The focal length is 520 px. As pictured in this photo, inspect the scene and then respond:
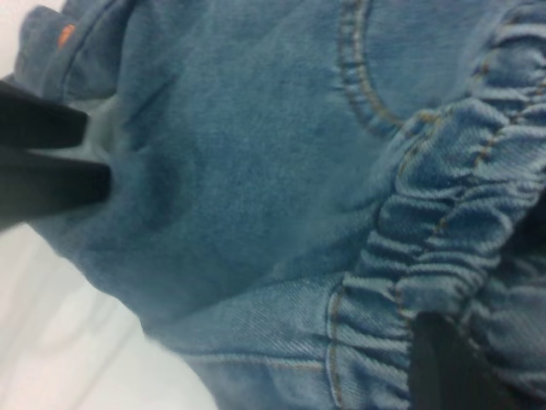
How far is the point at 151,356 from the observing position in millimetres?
269

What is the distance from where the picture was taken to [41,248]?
0.373 metres

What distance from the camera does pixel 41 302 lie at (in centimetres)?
35.7

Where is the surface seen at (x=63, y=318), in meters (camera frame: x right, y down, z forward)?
(-0.131, 0.070, 0.334)

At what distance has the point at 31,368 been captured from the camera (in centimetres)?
34.8

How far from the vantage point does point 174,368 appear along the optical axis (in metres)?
0.255

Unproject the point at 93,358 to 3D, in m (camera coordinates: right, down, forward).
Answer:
(-0.101, 0.087, 0.303)

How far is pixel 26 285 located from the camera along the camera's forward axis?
14.86 inches

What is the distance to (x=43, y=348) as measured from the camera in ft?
1.125

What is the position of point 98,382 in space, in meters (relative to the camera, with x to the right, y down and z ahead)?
(-0.096, 0.098, 0.296)

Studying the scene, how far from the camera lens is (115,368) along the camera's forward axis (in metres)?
0.288

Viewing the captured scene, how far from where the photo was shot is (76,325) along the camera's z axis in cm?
32.3
